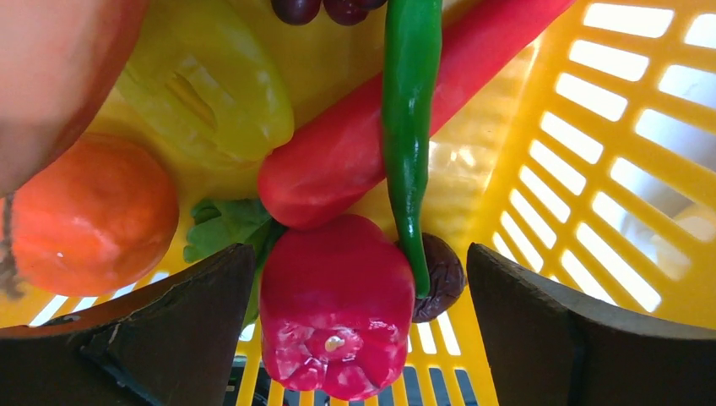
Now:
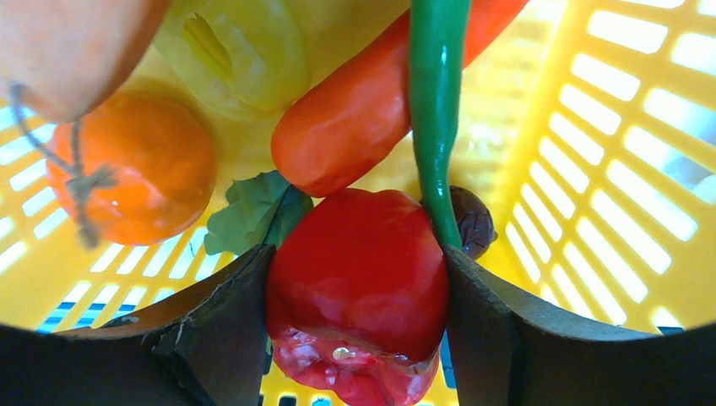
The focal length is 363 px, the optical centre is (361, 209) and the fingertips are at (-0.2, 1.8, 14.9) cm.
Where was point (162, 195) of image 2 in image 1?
[115, 245]
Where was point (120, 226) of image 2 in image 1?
[65, 277]
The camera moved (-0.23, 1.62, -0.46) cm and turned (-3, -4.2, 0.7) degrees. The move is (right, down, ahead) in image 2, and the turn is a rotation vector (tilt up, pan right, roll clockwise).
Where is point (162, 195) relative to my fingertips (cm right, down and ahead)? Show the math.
In image 1: (115, 245)
Lens distortion: small
Corrected for the turn = (115, 245) rotated by (3, 4.2, -0.7) degrees = (153, 227)
Shift in y = 227 − 195 = 32 px
Pixels from centre = 227 − 209 = 18 px
Depth = (focal length × move down − pixels from centre × move ahead) / shift = (363 × 1.62 − 18 × (-0.46)) / 32 = (588.06 − (-8.28)) / 32 = 596.34 / 32 = 18.6 cm
Right of the camera = (x − centre x) × depth / focal length = (162 − 361) × 18.6 / 363 = -10.2 cm
Down from the camera = (y − centre y) × depth / focal length = (195 − 209) × 18.6 / 363 = -0.7 cm
From the fingertips = (right, down, depth) − fingertips = (-10.2, -0.7, 18.6) − (-0.2, 1.8, 14.9) = (-10.0, -2.5, 3.7) cm
Is that point where the fingertips would close? no
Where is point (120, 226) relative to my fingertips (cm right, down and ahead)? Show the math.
In image 1: (65, 277)
Lens distortion: small
Corrected for the turn = (65, 277) rotated by (3, 4.2, -0.7) degrees = (110, 258)
Shift in y = 258 − 226 = 32 px
Pixels from centre = 258 − 209 = 49 px
Depth = (focal length × move down − pixels from centre × move ahead) / shift = (363 × 1.62 − 49 × (-0.46)) / 32 = (588.06 − (-22.54)) / 32 = 610.6 / 32 = 19.1 cm
Right of the camera = (x − centre x) × depth / focal length = (120 − 361) × 19.1 / 363 = -12.7 cm
Down from the camera = (y − centre y) × depth / focal length = (226 − 209) × 19.1 / 363 = 0.9 cm
From the fingertips = (right, down, depth) − fingertips = (-12.7, 0.9, 19.1) − (-0.2, 1.8, 14.9) = (-12.5, -0.9, 4.2) cm
Is that point where the fingertips would close? no
